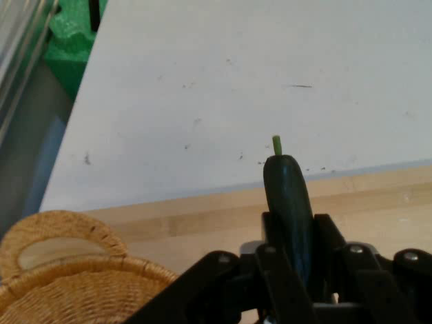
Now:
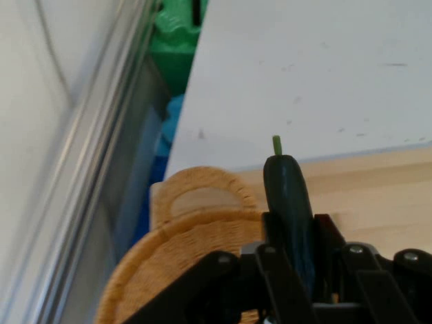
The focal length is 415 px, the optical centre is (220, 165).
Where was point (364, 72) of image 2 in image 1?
[268, 93]
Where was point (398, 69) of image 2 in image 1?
[303, 91]
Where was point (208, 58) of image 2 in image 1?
[101, 70]
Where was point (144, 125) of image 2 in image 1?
[45, 139]
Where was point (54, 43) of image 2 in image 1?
out of view
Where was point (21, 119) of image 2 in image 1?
out of view
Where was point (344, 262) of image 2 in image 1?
on the gripper
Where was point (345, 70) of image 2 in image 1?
[249, 90]
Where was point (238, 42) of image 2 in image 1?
[136, 54]
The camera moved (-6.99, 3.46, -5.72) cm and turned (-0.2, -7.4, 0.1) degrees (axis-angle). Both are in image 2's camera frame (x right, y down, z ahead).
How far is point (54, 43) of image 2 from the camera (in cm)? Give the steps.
Same point in image 1: out of view, so can't triangulate
Depth ≈ 65.5 cm
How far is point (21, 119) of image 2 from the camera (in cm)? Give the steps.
Same point in image 1: out of view, so can't triangulate
Depth ≈ 60.8 cm
